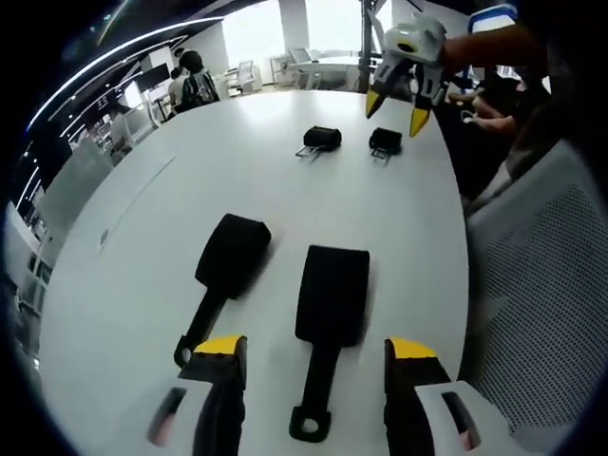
[request] Which of the two, point column 373, row 165 or point column 270, row 121, is further from the camera?
[reply] Point column 270, row 121.
[request] Check whether the distance from the camera to point column 430, row 240 is below 0.13 m.
[reply] No.
[request] depth from camera for point column 177, row 303
[reply] 0.165 m.
[request] how far apart point column 177, row 303 and point column 163, row 167
[reply] 0.323 m.
[request] Compared with point column 163, row 167, is point column 432, row 283 farther from the camera?
[reply] No.
[request] In this image, is point column 194, row 295 over 0.09 m away from the camera?
[reply] Yes.
[request] Please determine how far apart point column 270, row 121 and point column 373, row 165 are.
[reply] 0.256 m.
[request] Based on this photo, what's the distance between point column 432, row 283 and point column 430, row 240?
[reply] 0.048 m.
